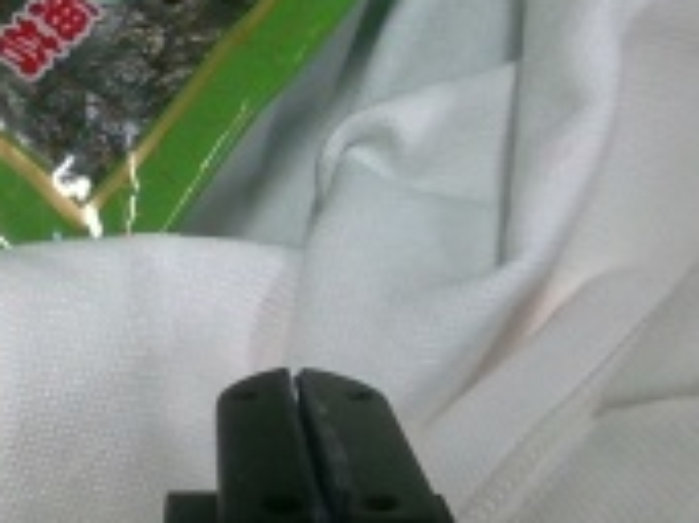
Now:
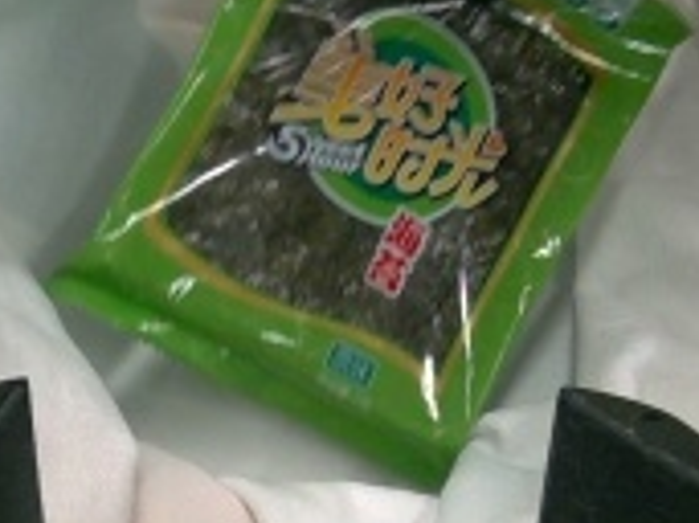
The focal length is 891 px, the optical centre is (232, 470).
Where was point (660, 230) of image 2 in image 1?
out of view
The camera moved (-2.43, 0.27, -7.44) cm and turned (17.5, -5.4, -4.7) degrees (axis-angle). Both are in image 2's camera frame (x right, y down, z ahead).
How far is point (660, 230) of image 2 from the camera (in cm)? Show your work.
Match in image 1: out of view, so can't triangulate
Depth by eye ≈ 25.2 cm
